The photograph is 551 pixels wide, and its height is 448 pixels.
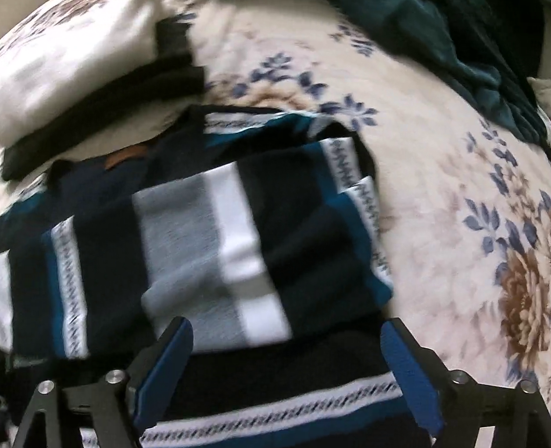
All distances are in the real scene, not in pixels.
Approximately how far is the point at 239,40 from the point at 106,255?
12.46 inches

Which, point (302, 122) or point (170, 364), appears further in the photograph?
point (302, 122)

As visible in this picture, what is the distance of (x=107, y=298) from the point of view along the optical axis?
0.188 m

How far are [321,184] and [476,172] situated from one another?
20.4 centimetres

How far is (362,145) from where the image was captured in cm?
22.2

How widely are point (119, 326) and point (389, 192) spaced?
263 mm

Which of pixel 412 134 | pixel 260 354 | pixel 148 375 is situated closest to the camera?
pixel 148 375

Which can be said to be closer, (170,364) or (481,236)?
(170,364)

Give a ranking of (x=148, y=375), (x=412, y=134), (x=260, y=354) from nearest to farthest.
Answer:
(x=148, y=375), (x=260, y=354), (x=412, y=134)

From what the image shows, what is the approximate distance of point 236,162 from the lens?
22.4 centimetres

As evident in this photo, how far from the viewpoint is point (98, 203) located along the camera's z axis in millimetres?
217

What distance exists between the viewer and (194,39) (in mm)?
317

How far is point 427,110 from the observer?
0.914ft

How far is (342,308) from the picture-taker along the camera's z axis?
190 millimetres

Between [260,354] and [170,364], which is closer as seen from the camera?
[170,364]

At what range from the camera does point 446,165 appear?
252 millimetres

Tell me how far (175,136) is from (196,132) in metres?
0.023

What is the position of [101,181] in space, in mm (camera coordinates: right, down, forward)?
(-175, -46, 230)

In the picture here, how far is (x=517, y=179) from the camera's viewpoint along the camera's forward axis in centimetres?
25.5

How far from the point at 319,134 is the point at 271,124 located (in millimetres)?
45

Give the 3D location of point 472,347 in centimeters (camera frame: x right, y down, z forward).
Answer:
(18.7, 11.4, 18.8)

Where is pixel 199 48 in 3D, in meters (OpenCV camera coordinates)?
(-0.109, -0.243, 0.309)
